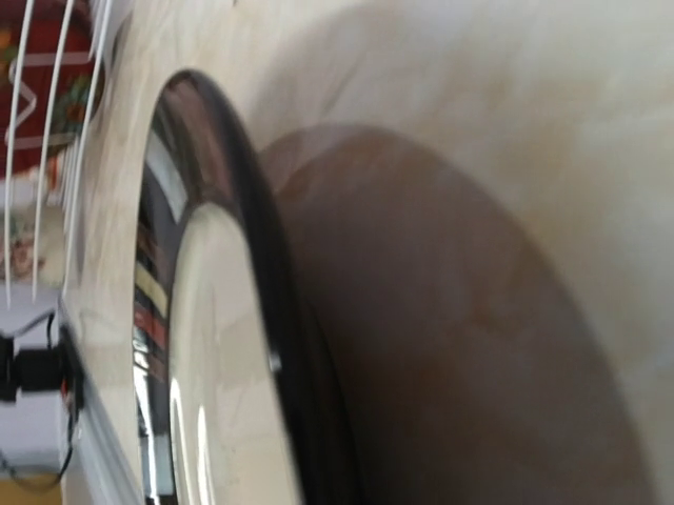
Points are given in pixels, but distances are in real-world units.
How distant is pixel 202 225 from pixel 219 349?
4.2 cm

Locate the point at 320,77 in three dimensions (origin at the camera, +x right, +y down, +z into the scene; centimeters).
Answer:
(-0.3, -5.0, 14.8)

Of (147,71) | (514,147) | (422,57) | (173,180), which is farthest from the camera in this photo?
(147,71)

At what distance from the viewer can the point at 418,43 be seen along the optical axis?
0.114m

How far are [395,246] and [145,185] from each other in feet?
0.370

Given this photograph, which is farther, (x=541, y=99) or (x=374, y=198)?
(x=374, y=198)

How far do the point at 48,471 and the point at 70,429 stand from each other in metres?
0.248

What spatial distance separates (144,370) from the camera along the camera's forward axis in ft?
0.769

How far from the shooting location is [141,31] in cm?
35.2

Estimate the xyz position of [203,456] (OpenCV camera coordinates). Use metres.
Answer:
(-0.049, 0.078, 0.195)

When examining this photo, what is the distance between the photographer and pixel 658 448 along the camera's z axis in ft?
0.222

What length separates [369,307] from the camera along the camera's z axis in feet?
0.417

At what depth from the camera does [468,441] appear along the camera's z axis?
99 mm

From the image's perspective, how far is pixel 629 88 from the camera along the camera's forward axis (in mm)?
73

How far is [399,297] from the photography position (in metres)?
0.118

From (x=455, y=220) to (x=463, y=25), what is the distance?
0.040 m

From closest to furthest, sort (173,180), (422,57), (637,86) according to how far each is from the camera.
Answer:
1. (637,86)
2. (422,57)
3. (173,180)

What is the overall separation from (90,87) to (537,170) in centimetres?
44.1

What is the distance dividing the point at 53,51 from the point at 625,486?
0.447 meters

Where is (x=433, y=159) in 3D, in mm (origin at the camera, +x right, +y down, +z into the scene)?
(21, -19, 110)

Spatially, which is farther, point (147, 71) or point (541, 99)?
point (147, 71)

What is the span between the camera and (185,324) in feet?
0.657
